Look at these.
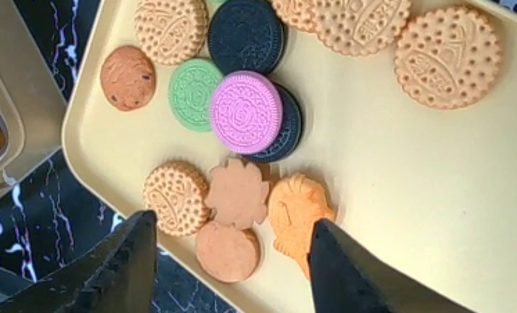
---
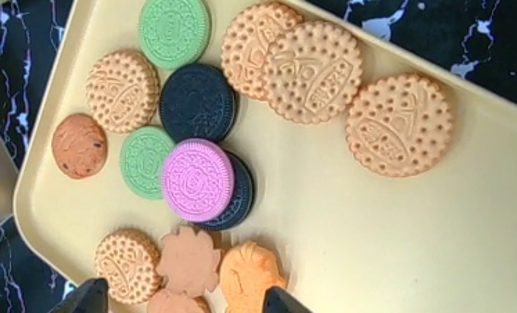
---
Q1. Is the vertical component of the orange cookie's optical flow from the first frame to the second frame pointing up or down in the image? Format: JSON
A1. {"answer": "down"}

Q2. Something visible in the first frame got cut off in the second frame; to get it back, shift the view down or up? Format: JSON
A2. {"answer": "down"}

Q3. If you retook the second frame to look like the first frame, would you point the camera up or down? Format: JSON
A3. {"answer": "down"}

